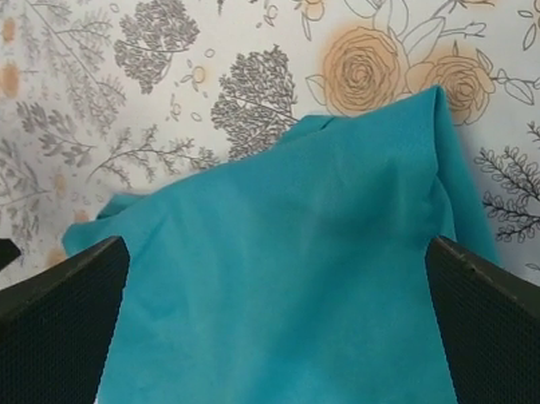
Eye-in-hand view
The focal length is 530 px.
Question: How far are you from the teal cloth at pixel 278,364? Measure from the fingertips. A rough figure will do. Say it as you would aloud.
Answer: Nine centimetres.

